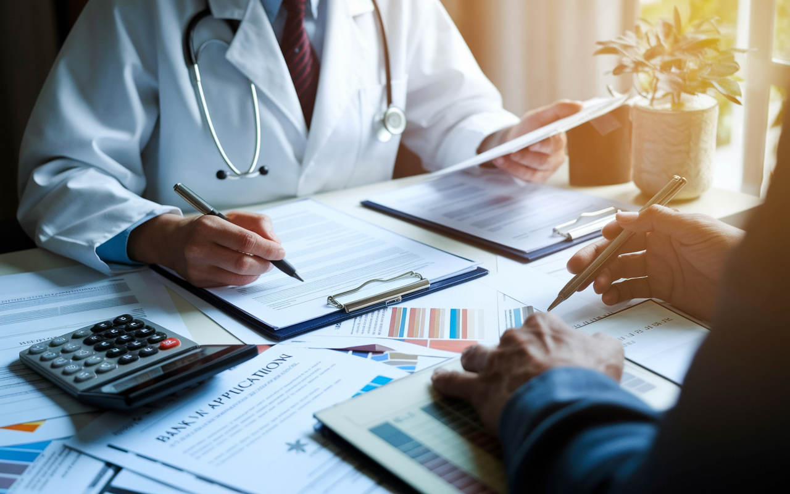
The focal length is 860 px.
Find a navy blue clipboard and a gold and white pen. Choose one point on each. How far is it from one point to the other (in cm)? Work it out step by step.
Navy blue clipboard: at (315, 322), depth ~ 70.1 cm
Gold and white pen: at (616, 242), depth ~ 73.7 cm
Offset in the image plane ~ 26.5 cm
Depth offset = 73.7 - 70.1 = 3.6 cm
Distance = sqrt(offset in the image plane**2 + depth offset**2) = sqrt(26.5**2 + 3.6**2) = 26.7 cm
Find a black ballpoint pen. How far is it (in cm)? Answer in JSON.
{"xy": [214, 212], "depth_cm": 81.7}
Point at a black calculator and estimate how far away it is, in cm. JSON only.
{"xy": [128, 361], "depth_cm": 62.2}
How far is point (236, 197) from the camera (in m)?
1.063
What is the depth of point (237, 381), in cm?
63.4
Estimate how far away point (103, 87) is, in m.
0.959
